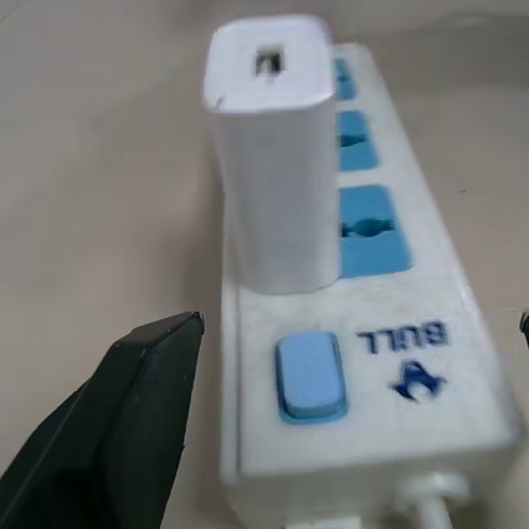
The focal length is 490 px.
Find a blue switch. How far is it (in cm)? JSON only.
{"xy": [307, 375], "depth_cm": 8.7}
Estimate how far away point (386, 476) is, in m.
0.08
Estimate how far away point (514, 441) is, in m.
0.08
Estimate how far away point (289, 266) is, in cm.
10.0
